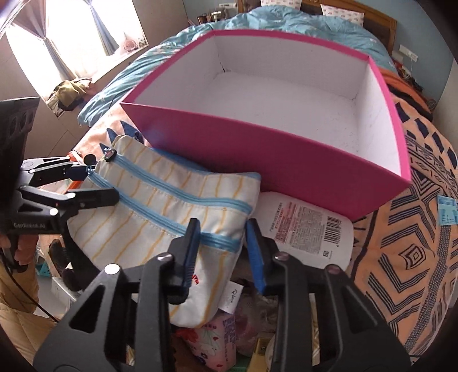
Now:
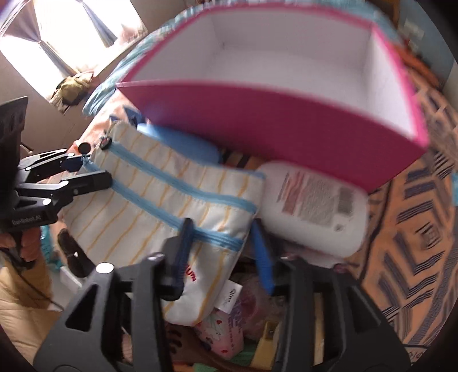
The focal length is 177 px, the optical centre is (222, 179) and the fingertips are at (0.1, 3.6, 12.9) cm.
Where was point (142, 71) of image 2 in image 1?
[144, 92]
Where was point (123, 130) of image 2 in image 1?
[127, 144]
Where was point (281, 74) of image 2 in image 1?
[277, 103]
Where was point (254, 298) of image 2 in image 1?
[246, 317]
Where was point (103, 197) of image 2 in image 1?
[107, 208]
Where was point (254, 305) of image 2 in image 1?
[246, 324]
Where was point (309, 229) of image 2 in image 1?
[298, 254]
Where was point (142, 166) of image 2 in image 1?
[146, 177]
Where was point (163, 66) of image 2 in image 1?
[165, 88]
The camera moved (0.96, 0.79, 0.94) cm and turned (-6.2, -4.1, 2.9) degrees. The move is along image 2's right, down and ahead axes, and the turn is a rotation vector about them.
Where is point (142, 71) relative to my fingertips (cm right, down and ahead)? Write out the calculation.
Same point in image 1: (144, 92)
Lens distortion: too large to triangulate
Depth ≈ 19.4 cm
Right of the camera ≈ -11.0 cm
Down from the camera ≈ -15.0 cm
From the fingertips = (right, down, depth) − fingertips = (-11.0, -15.0, 19.4) − (0.1, 3.6, 12.9) = (-11.1, -18.6, 6.5) cm
Between the fingers? no
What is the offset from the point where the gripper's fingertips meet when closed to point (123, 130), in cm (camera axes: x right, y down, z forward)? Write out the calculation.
Same point in image 1: (127, 144)
Lens distortion: too large to triangulate
Depth ≈ 17.3 cm
Right of the camera ≈ -11.3 cm
Down from the camera ≈ -5.6 cm
From the fingertips = (right, down, depth) − fingertips = (-11.3, -5.6, 17.3) − (0.1, 3.6, 12.9) = (-11.4, -9.2, 4.4) cm
Between the fingers? no
